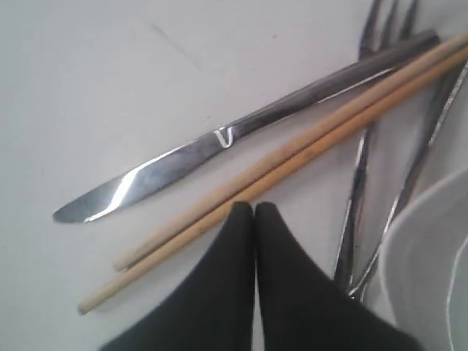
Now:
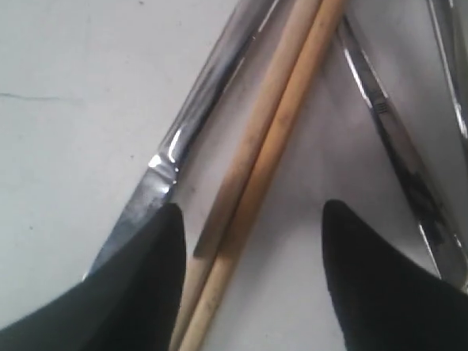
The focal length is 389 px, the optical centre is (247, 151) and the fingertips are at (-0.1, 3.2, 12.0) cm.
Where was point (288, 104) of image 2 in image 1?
[315, 148]
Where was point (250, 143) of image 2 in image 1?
[282, 154]
